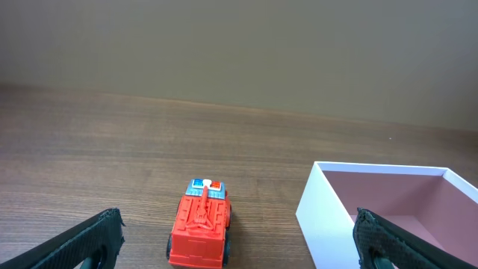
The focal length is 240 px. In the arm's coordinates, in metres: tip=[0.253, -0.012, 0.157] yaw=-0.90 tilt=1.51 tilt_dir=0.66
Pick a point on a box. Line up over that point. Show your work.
Box: pixel (420, 196)
Going straight down, the gripper lands: below the image
Offset right in the image: about 0.270 m
Offset up in the image: about 0.178 m
Image right, in the arm's axes = (cos(yaw), sin(yaw)) = (cos(-0.90), sin(-0.90)) = (0.622, -0.783)
Image up, in the arm's axes = (-sin(yaw), cos(yaw)) = (0.783, 0.622)
Move = offset right * image right + offset up * image up = 0.270 * (0.622, -0.783) + 0.178 * (0.783, 0.622) = (0.307, -0.101) m
Target = tip + move = (0.253, -0.012) + (0.307, -0.101) = (0.560, -0.113) m
Length of the move = sqrt(0.307^2 + (-0.101)^2) = 0.323 m
Lined up already (within 0.02 m)? 0.323 >= 0.02, so no
